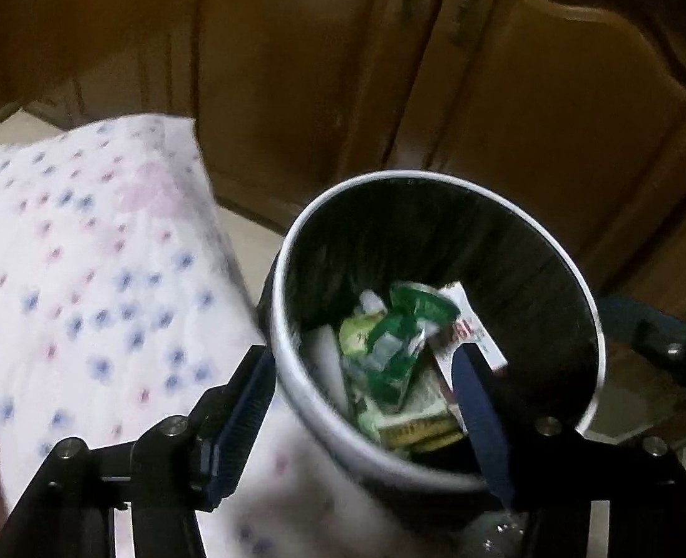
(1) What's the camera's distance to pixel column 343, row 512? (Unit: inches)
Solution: Approximately 5.8 inches
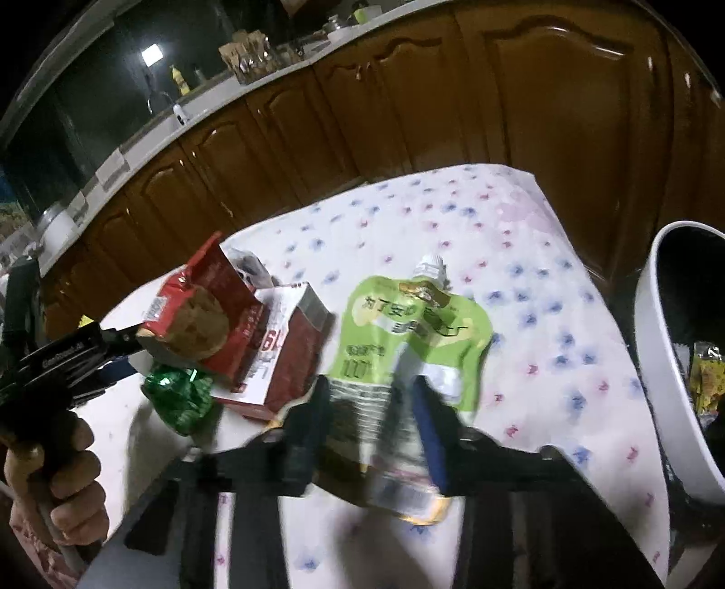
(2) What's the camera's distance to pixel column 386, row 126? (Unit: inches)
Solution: Approximately 34.7 inches
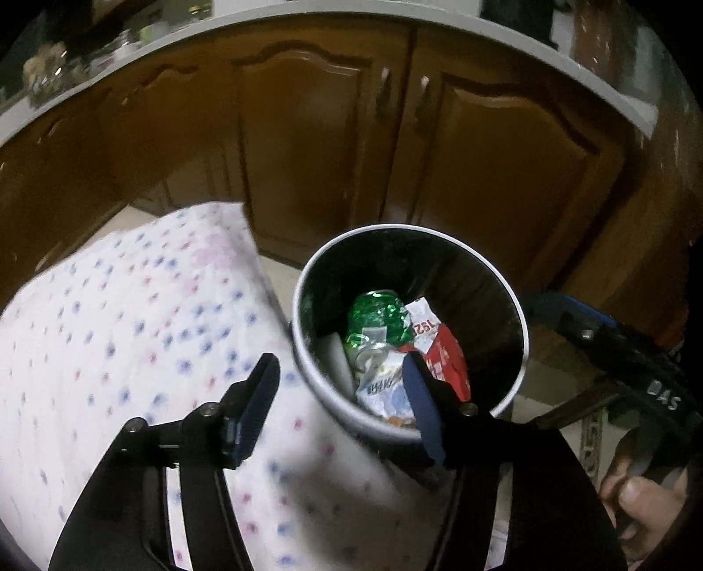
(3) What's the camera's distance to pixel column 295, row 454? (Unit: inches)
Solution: Approximately 5.9 inches
